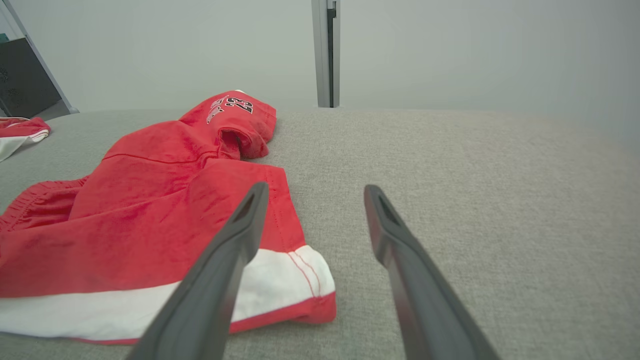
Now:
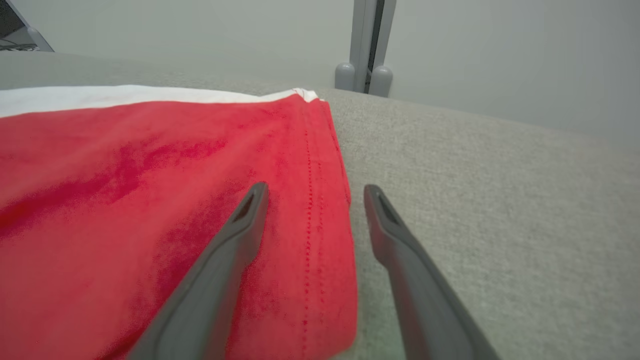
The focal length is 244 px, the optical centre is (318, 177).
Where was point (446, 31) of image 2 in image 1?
[371, 81]
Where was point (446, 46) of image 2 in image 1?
[374, 89]
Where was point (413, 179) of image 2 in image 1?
[347, 121]
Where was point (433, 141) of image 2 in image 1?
[357, 113]
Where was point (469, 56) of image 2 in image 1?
[389, 93]
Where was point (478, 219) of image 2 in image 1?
[371, 126]
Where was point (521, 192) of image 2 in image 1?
[389, 120]
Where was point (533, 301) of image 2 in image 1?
[387, 138]
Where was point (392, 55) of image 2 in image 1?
[344, 99]
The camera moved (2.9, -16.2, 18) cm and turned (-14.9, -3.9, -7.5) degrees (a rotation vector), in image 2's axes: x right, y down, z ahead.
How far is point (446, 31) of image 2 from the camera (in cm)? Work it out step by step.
Match in image 1: (371, 81)
Lens distortion: small
Without the rotation = (371, 81) rotated by (14.9, 3.9, 7.5) degrees = (417, 5)
Parallax in x = 417 - 446 = -29 px
Pixels from centre = 417 - 318 = 99 px
Depth = (focal length * move right - pixels from centre * move ahead) / parallax = (244 * 2.9 - 99 * 18) / (-29) = (707.6 - 1782) / (-29) = -1074.4 / (-29) = 37.0 cm
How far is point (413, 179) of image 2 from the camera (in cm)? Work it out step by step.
Match in image 1: (347, 121)
Lens distortion: small
Without the rotation = (347, 121) rotated by (14.9, 3.9, 7.5) degrees = (380, 53)
Parallax in y = 53 - 179 = -126 px
Pixels from centre = 53 - 177 = -124 px
Depth = (focal length * move down - pixels from centre * move ahead) / parallax = (244 * (-16.2) - (-124) * 18) / (-126) = (-3952.8 - (-2232)) / (-126) = -1720.8 / (-126) = 13.7 cm
